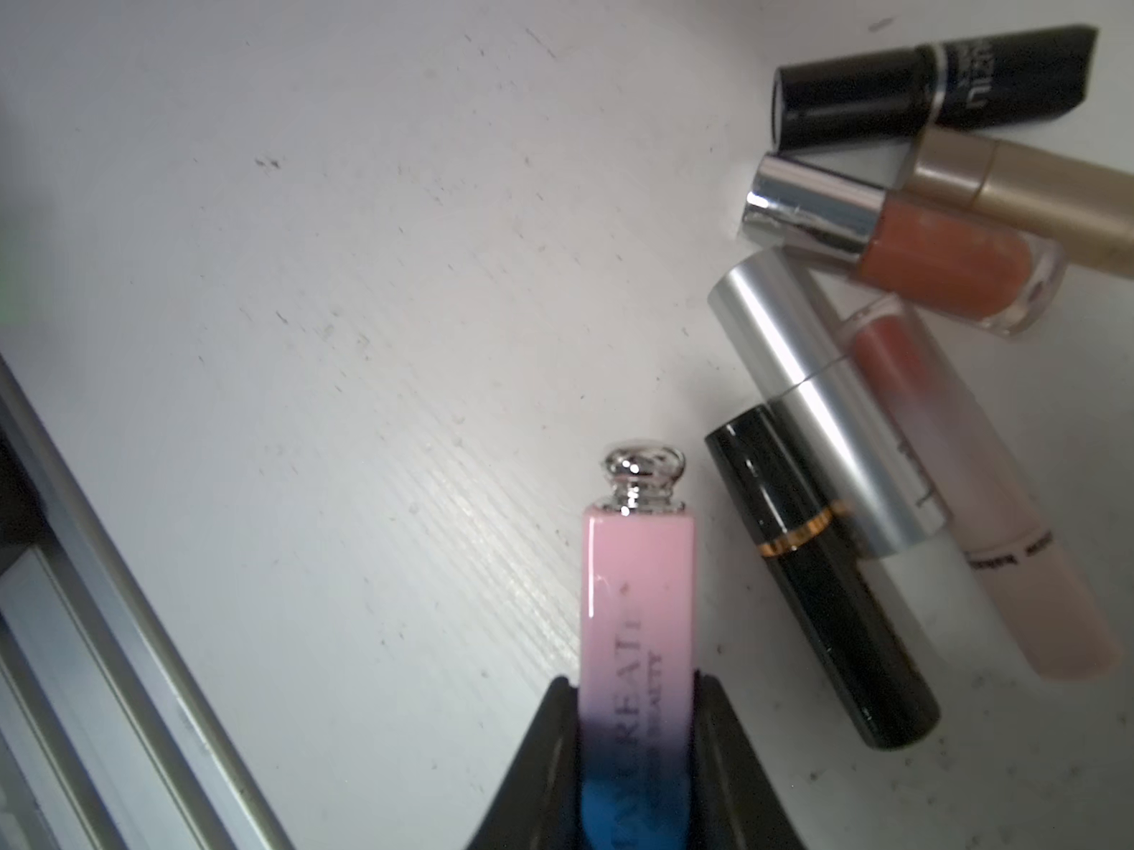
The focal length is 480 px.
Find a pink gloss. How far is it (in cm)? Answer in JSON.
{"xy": [619, 763], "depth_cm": 6.7}
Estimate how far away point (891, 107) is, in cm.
12.6
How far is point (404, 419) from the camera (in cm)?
15.0
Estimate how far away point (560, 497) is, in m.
0.141
